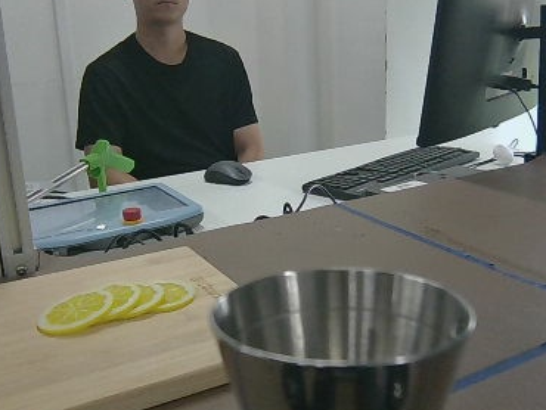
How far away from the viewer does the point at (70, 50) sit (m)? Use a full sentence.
Measured from the camera, the point at (70, 50) is 2.504 m away.
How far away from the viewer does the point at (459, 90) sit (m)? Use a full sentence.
Measured from the camera, the point at (459, 90) is 1.045 m away.
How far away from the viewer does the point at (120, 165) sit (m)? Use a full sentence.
Measured from the camera, the point at (120, 165) is 1.333 m away.
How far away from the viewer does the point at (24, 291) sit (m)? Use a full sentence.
Measured from the camera, the point at (24, 291) is 0.596 m away.
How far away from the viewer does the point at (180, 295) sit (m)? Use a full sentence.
Measured from the camera, the point at (180, 295) is 0.564 m away.
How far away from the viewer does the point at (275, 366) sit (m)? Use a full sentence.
Measured from the camera, the point at (275, 366) is 0.116 m away.
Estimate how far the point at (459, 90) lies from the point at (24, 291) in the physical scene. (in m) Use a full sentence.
The distance of the point at (24, 291) from the point at (459, 90) is about 0.717 m.
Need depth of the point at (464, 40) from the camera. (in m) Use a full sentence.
Relative to the camera, the point at (464, 40) sits at a depth of 1.008 m.
